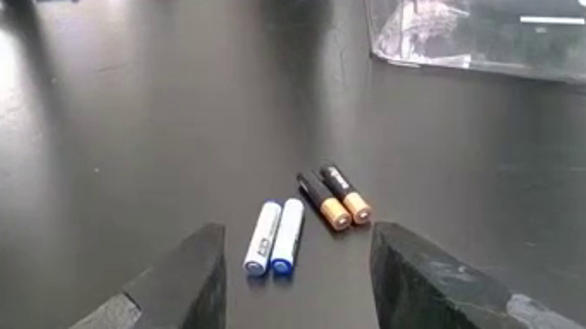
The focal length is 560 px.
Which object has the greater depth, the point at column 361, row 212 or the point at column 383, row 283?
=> point at column 361, row 212
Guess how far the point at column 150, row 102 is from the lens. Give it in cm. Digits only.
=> 39.3
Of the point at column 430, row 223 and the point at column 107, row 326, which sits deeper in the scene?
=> point at column 430, row 223
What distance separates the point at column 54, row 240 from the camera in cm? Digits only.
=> 28.7
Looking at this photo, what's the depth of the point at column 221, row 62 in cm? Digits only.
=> 43.3
